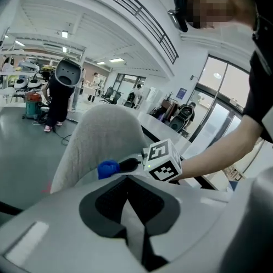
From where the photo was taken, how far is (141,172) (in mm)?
202

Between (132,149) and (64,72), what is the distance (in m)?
1.14

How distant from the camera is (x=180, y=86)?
2.97 metres

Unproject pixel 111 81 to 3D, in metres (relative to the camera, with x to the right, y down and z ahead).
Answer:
(-1.774, -4.133, 5.391)

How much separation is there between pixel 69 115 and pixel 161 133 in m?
1.98

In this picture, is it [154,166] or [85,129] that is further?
[85,129]

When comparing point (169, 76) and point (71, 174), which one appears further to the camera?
point (169, 76)

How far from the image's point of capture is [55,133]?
36.16 inches

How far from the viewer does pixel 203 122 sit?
9.144ft

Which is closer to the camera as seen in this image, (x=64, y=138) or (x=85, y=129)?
(x=85, y=129)

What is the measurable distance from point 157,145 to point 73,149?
0.22 m

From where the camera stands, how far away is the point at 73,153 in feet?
0.61

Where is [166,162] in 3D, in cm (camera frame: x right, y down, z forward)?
(6.0, 5.2, 15.7)

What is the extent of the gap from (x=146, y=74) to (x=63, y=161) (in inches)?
201.32

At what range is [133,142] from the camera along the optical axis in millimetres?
403

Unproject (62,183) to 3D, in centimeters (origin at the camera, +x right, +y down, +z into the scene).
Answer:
(-17.1, 11.0, 13.5)

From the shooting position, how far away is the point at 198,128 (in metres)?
2.91

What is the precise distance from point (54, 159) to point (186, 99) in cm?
401.6

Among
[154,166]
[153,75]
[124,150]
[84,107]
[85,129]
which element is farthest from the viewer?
[153,75]

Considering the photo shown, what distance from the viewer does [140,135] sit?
0.41 metres

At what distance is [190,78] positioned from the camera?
106.04 inches

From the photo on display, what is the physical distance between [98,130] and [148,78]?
15.670ft

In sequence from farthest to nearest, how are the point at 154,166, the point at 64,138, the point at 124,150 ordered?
1. the point at 64,138
2. the point at 124,150
3. the point at 154,166
